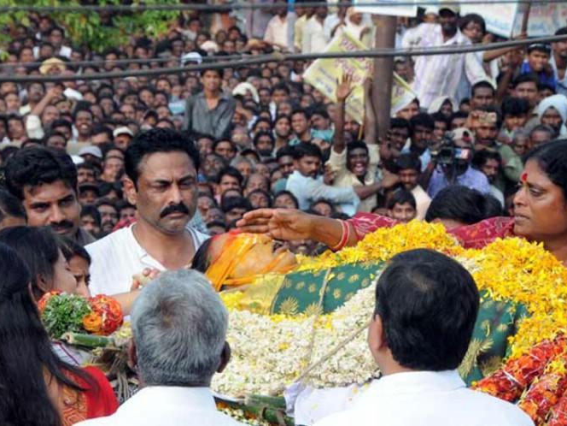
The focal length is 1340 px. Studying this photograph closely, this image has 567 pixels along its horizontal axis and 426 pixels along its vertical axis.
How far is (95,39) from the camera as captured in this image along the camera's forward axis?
19.5 metres

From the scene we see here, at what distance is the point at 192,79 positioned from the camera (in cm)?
1713

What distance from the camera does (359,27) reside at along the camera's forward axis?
16592 mm

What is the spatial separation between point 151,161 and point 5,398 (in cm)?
257

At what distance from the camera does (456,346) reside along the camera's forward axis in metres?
3.24

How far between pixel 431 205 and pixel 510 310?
2087 millimetres

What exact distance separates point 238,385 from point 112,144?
8.40 m

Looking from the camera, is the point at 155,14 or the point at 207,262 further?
the point at 155,14

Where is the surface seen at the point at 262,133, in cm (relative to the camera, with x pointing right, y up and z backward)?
(-21, 81, -1375)

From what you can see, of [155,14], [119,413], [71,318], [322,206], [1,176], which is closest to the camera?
[119,413]

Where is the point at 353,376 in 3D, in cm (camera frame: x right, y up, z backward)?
(26, -60, -489)

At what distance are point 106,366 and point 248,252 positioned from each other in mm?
976

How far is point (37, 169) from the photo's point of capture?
20.7ft

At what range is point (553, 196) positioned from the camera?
17.0 ft

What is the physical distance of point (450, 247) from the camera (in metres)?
5.34

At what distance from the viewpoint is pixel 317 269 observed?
5500 mm

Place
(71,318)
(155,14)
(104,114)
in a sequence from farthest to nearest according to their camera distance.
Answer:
(155,14) > (104,114) > (71,318)

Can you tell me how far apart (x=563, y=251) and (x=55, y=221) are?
2.40 m

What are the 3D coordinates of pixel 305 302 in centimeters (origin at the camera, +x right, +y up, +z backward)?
(9, -36, -539)

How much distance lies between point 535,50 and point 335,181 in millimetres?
3519

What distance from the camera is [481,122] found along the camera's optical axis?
12.3 metres

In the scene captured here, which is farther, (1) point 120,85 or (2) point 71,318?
(1) point 120,85
